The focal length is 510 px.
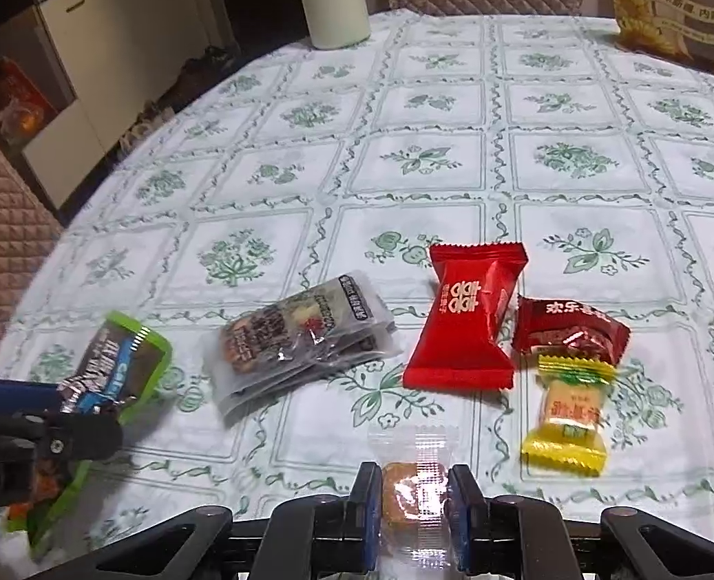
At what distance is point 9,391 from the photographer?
0.576ft

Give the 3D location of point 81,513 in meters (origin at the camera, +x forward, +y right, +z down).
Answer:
(0.202, -0.134, 0.100)

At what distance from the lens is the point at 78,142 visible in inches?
75.69

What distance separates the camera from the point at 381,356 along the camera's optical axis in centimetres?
22.7

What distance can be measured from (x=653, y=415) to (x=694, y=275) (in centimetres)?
9.0

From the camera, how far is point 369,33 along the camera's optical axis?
53.2 centimetres

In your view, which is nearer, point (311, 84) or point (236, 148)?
point (236, 148)

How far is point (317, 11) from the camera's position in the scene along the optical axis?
503 millimetres

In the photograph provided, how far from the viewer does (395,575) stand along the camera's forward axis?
0.159 meters

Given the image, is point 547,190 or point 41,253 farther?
point 41,253

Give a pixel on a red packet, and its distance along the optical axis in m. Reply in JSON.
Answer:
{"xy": [470, 315], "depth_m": 0.200}

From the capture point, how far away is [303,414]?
0.214 m

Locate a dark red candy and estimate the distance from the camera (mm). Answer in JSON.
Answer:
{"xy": [570, 329], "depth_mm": 198}

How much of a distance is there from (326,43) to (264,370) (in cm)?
44.1

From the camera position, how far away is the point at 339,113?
40.5 cm

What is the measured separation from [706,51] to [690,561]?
0.498m

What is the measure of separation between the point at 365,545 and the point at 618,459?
132mm

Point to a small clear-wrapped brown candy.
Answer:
[412, 483]

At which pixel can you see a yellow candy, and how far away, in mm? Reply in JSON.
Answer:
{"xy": [570, 418], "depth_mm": 174}

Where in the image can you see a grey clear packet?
[301,345]

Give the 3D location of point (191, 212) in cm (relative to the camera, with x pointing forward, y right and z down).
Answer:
(34.4, -11.5, -5.5)

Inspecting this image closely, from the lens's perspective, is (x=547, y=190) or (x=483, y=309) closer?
(x=483, y=309)
